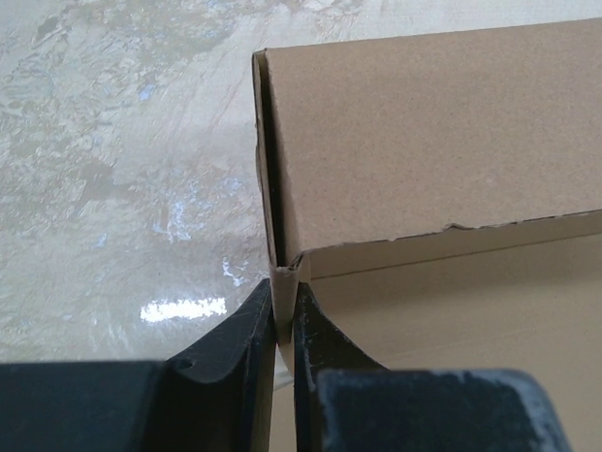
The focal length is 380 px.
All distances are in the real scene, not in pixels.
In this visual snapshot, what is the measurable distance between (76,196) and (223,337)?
0.23m

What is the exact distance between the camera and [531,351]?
23.2 cm

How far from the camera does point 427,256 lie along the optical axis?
0.822 ft

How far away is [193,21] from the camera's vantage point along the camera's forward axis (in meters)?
0.31

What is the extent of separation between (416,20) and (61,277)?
0.34 meters

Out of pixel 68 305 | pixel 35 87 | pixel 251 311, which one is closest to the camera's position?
pixel 251 311

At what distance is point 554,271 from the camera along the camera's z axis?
9.72 inches

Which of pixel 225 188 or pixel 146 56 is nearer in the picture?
pixel 225 188

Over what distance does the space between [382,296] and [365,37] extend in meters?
0.21

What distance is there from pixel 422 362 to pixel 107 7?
356 millimetres

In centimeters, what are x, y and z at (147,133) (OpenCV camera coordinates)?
(-11.2, -6.8, 27.7)

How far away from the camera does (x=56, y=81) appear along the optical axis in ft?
0.93

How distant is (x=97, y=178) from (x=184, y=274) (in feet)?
0.31

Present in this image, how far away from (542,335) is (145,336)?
0.25 metres

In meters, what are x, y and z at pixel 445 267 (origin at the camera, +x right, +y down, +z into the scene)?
(0.097, 0.028, 0.251)

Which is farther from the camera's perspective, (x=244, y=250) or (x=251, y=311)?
(x=244, y=250)

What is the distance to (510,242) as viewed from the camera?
25.4 cm

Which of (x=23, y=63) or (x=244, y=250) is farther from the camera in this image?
(x=23, y=63)

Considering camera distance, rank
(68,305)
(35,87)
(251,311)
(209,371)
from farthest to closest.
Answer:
(35,87), (68,305), (251,311), (209,371)

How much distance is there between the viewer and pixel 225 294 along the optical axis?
0.25 m

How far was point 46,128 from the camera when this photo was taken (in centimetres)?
27.3

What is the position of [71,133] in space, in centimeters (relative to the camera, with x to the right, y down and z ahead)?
(-16.6, -6.7, 27.3)

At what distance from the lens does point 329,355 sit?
79 millimetres
